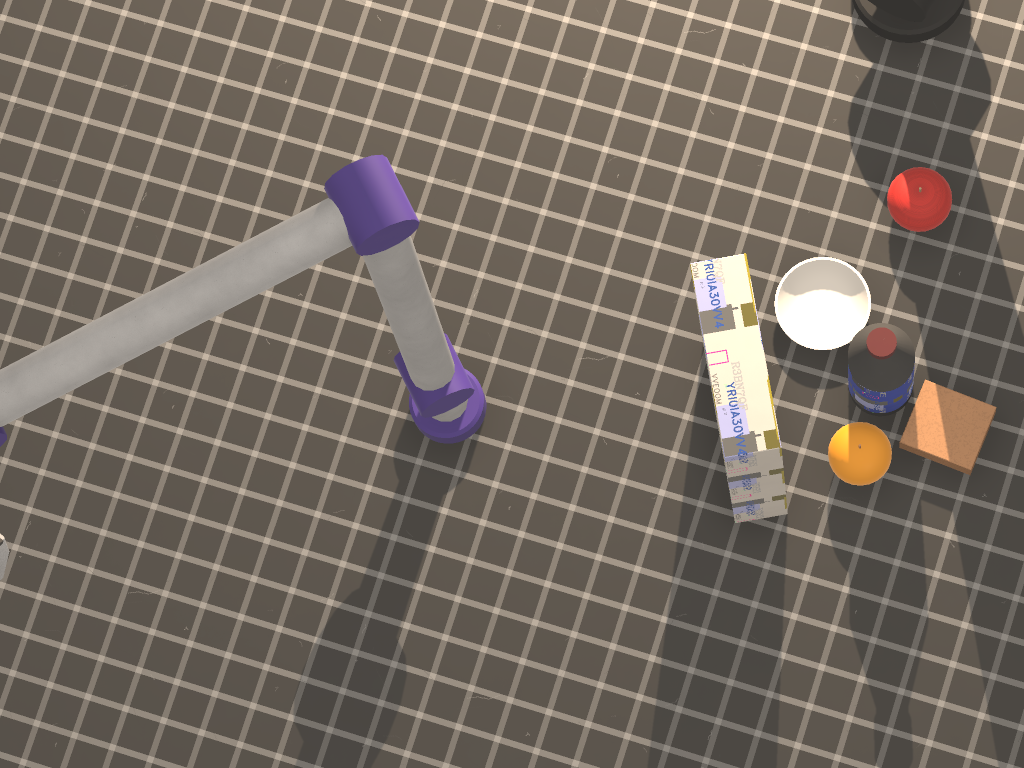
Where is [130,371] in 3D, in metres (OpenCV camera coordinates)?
(-0.407, -0.013, 3.996)

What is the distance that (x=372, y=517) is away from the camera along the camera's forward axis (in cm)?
393.5

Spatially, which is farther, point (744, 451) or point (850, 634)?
point (850, 634)

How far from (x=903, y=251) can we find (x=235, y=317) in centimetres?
71.2

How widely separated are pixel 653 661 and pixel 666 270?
0.418 meters

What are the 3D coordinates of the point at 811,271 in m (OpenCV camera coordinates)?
(0.315, -0.118, 3.942)

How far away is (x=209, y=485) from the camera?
395.9 centimetres

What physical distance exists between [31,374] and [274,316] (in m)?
0.685

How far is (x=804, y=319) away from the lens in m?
3.939

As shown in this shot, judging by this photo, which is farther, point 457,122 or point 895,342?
point 457,122

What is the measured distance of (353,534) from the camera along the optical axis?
154.84 inches

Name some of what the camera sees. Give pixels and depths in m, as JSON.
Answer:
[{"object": "bowl", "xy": [822, 303], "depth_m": 3.941}, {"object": "bottle", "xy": [881, 369], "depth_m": 3.767}]

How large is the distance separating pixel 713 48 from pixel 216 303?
0.932 meters

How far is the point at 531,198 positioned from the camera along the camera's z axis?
13.125 ft

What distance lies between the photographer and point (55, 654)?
393.2 centimetres

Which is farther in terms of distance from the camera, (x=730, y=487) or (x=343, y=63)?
(x=343, y=63)

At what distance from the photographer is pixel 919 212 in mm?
3900

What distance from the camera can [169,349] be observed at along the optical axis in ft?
13.116
